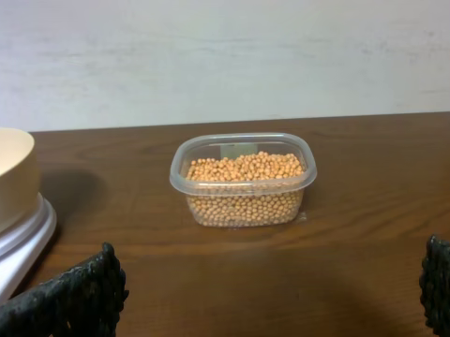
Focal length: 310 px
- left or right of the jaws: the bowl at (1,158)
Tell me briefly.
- Left, as far as I can tell.
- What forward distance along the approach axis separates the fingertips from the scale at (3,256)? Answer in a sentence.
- That'd be 15 centimetres.
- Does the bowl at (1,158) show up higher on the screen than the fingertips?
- Yes.
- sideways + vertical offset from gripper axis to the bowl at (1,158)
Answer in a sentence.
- It's 30 centimetres left and 6 centimetres down in the gripper's frame.
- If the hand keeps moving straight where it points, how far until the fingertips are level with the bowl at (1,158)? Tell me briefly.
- Approximately 24 centimetres.
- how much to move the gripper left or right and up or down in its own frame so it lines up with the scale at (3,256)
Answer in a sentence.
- It's 25 centimetres left and 12 centimetres down.
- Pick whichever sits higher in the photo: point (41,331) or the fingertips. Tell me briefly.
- In the photo, the fingertips appear higher than point (41,331).
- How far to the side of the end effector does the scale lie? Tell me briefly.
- About 25 centimetres left.
